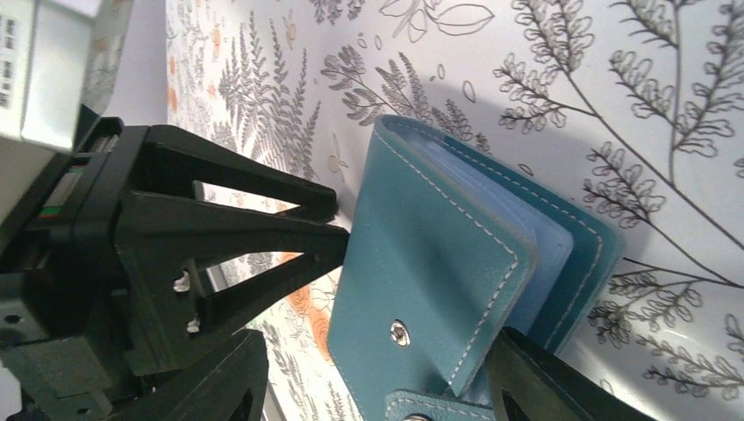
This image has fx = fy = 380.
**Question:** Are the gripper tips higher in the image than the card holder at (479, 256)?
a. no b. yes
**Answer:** a

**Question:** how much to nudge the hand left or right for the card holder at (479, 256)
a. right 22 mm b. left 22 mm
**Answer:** a

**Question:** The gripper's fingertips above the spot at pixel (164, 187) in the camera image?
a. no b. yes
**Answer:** a

